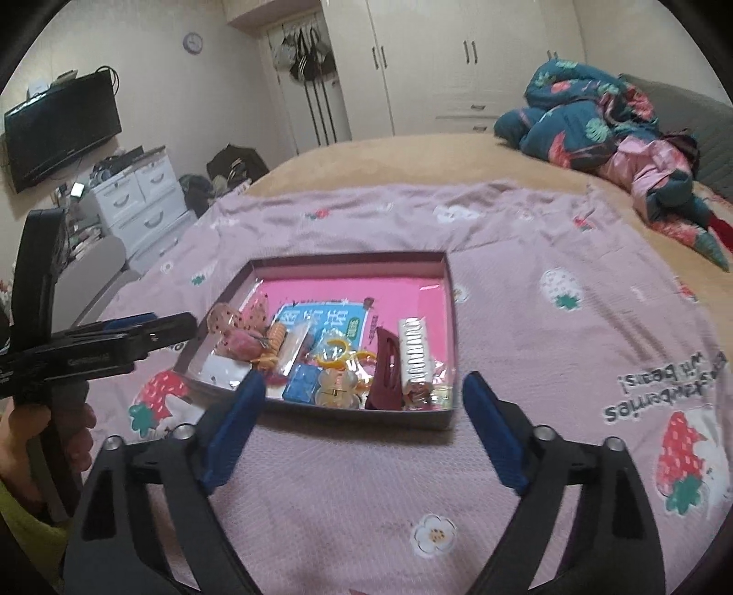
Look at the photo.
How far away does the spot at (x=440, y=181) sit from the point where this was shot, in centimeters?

That's 69.0cm.

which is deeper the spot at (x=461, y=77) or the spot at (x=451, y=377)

Probably the spot at (x=461, y=77).

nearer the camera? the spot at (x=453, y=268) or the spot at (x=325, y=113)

The closer one is the spot at (x=453, y=268).

